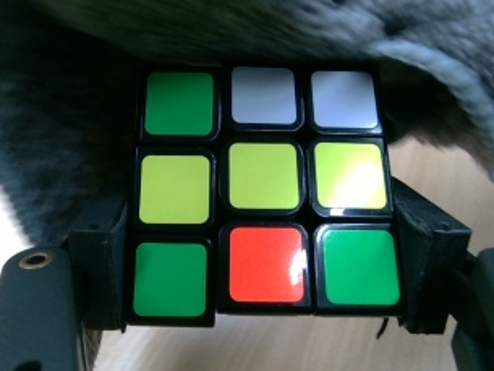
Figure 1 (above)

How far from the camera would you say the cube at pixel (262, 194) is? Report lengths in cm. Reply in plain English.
From where the picture was taken, the cube at pixel (262, 194) is about 8.6 centimetres away.
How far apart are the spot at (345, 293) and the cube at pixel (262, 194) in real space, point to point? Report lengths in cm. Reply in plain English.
The spot at (345, 293) and the cube at pixel (262, 194) are 2.9 centimetres apart.
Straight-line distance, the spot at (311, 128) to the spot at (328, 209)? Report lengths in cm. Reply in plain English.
The Euclidean distance from the spot at (311, 128) to the spot at (328, 209) measures 2.1 centimetres.
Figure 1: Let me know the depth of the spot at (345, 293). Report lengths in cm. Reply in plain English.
Seen from the camera, the spot at (345, 293) lies at a depth of 8.1 centimetres.
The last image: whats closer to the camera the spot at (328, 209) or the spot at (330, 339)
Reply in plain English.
Out of the spot at (328, 209) and the spot at (330, 339), closest to the camera is the spot at (328, 209).
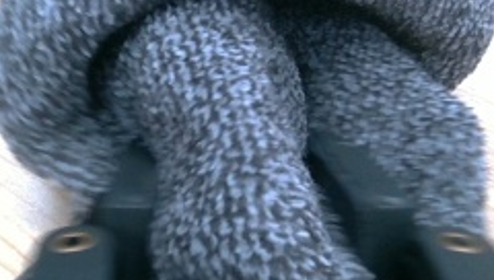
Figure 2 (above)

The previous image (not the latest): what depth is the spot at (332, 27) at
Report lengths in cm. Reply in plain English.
The spot at (332, 27) sits 10.2 centimetres from the camera.
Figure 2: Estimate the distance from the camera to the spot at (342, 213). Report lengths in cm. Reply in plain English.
Seen from the camera, the spot at (342, 213) lies at a depth of 7.7 centimetres.
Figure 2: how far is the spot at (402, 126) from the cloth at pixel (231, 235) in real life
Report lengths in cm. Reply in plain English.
The distance of the cloth at pixel (231, 235) from the spot at (402, 126) is about 4.5 centimetres.
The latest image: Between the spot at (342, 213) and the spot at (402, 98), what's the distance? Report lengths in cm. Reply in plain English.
The spot at (342, 213) and the spot at (402, 98) are 2.8 centimetres apart.
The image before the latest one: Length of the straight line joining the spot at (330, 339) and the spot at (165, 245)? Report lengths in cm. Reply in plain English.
The spot at (165, 245) lies at a distance from the spot at (330, 339) of about 14.2 centimetres.
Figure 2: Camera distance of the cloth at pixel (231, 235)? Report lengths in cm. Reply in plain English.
The distance between the lens and the cloth at pixel (231, 235) is 6.4 centimetres.
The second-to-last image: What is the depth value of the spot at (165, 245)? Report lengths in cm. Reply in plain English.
Relative to the camera, the spot at (165, 245) sits at a depth of 8.1 centimetres.
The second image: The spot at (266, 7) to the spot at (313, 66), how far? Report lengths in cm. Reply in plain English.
The distance of the spot at (266, 7) from the spot at (313, 66) is about 1.7 centimetres.
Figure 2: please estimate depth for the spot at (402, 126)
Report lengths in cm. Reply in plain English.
The camera is separated from the spot at (402, 126) by 9.0 centimetres.
